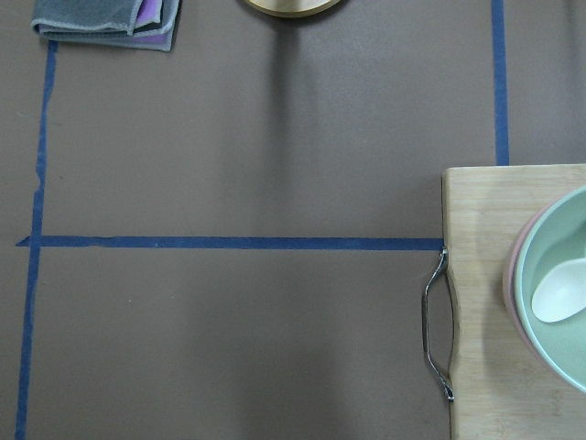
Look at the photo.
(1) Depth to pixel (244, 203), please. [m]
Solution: approx. 0.362 metres
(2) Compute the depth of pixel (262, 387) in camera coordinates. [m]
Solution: approx. 0.345 metres
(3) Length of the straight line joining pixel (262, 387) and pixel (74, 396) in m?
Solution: approx. 0.163 metres
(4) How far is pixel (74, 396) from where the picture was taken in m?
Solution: approx. 0.360 metres
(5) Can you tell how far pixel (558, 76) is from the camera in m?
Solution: approx. 0.345 metres
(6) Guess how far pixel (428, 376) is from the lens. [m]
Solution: approx. 0.332 metres
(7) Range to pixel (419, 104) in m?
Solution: approx. 0.354 metres
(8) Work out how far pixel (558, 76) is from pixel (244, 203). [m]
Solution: approx. 0.279 metres
